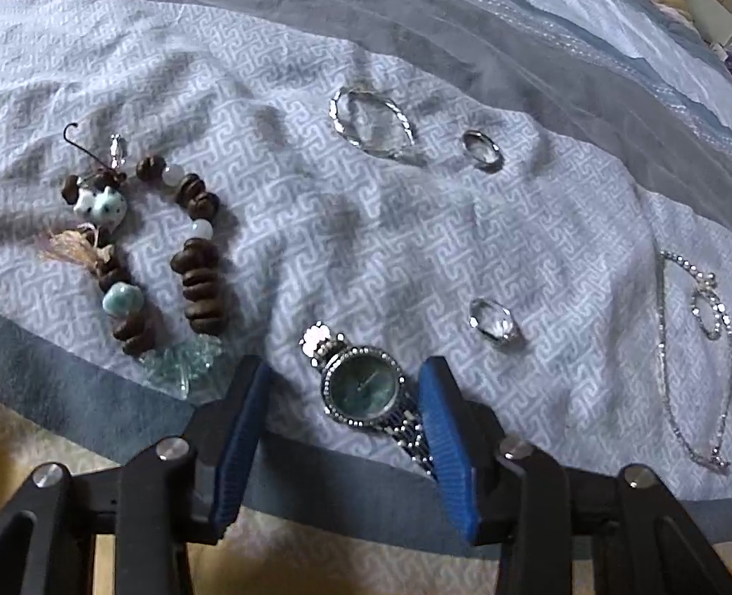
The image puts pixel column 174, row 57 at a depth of 15 centimeters.
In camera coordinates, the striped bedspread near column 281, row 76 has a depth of 17 centimeters.
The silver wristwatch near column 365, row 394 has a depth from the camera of 12 centimeters.
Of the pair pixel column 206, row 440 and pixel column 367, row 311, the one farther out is pixel column 367, row 311.
